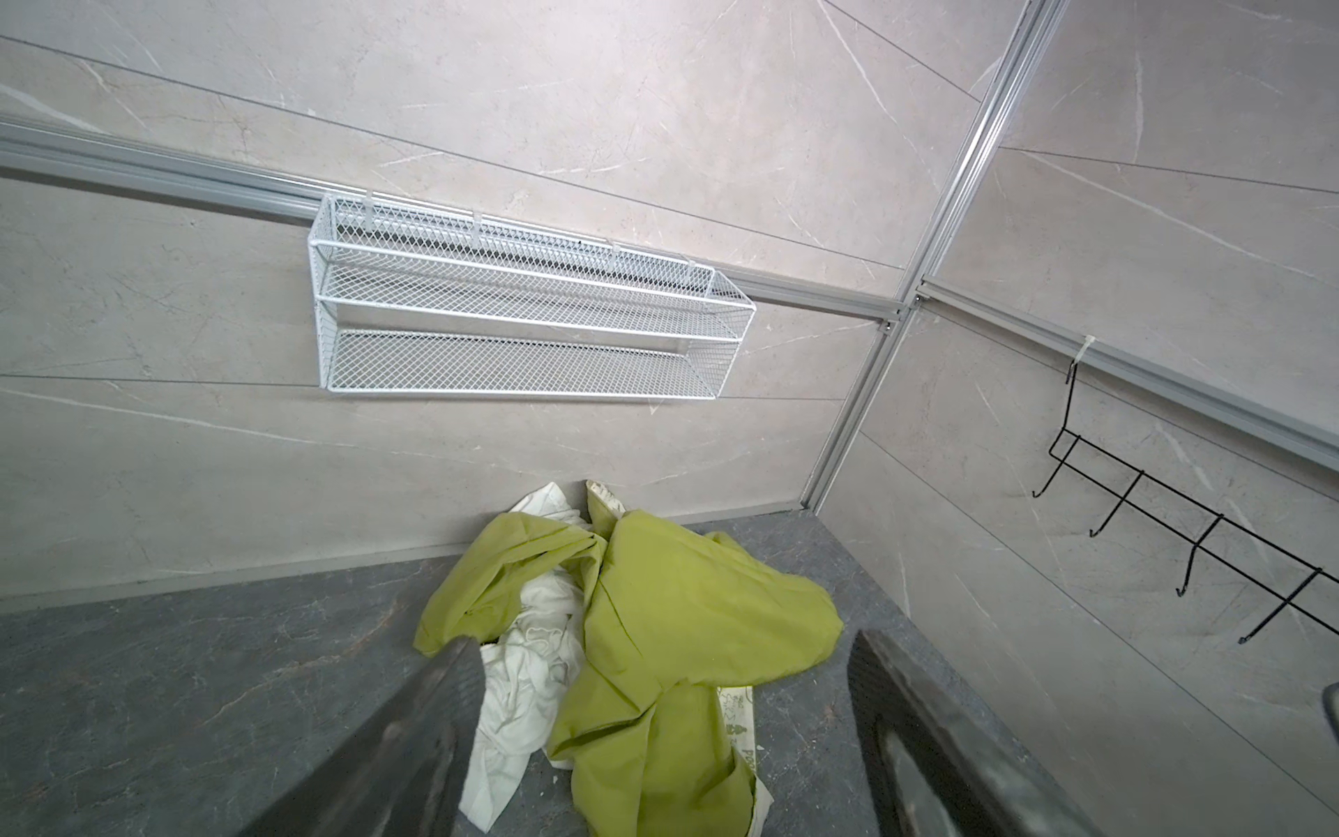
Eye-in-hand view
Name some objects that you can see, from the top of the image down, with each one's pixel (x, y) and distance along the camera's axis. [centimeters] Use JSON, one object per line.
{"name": "white wire mesh shelf", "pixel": [379, 253], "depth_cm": 37.0}
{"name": "black metal hook rack", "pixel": [1066, 440], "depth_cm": 65.9}
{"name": "green cloth", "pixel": [479, 599], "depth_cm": 51.0}
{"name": "green cloth", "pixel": [676, 615], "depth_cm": 56.4}
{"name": "white cloth", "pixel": [529, 670], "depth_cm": 51.4}

